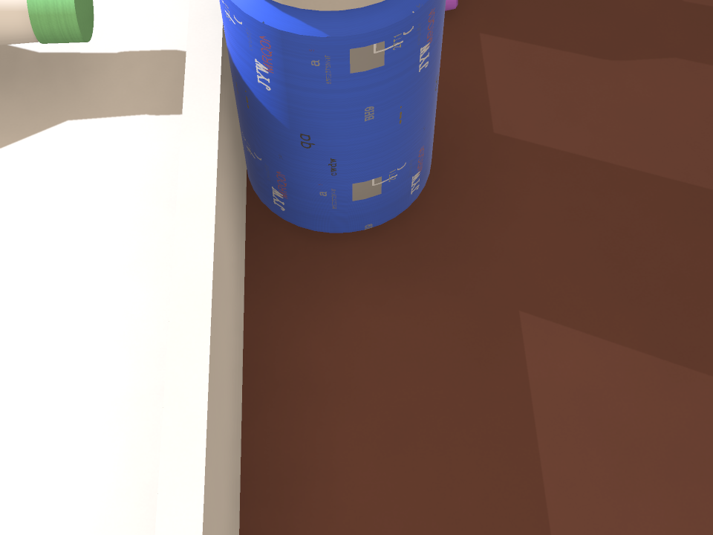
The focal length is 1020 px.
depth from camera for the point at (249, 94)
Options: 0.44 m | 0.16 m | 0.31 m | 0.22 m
0.31 m
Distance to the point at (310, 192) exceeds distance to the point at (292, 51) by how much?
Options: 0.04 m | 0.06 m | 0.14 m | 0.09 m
0.06 m
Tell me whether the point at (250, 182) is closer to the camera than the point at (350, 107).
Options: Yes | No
No
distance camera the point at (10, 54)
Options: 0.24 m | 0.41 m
0.41 m
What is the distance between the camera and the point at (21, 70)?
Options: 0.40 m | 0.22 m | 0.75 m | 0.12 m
0.40 m
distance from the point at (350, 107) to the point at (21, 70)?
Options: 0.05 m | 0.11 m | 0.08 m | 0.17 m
0.17 m
